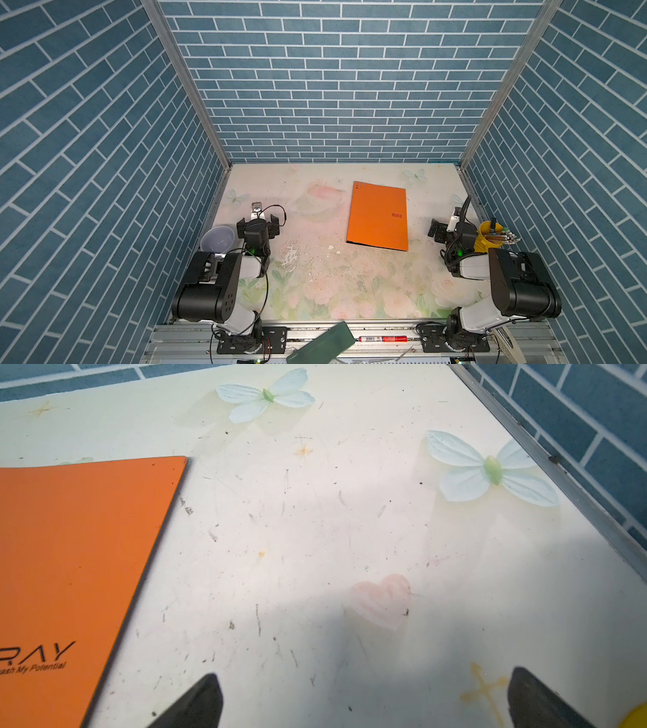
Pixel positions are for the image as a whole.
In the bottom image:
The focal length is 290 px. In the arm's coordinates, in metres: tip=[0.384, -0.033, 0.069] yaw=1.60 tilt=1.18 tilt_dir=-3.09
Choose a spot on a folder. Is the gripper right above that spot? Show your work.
Folder: pixel (31, 584)
Where the gripper would land: (362, 715)
Gap right in the picture ≈ -0.216 m
Gap up in the picture ≈ 0.072 m
Picture right, in the arm's axes = (cos(yaw), sin(yaw)) = (cos(1.60), sin(1.60)) = (-0.029, 1.000)
Picture up, in the arm's axes = (-sin(yaw), cos(yaw)) = (-1.000, -0.029)
Move = gap right × picture right + gap up × picture up = -0.216 × (-0.029, 1.000) + 0.072 × (-1.000, -0.029) = (-0.066, -0.218) m
New position = tip + move = (0.384, -0.033) + (-0.066, -0.218) = (0.318, -0.251) m
Distance to move = √((-0.066)² + (-0.218)²) = 0.228 m
Lined up (within 0.02 m)? 0.228 ≥ 0.02, so no
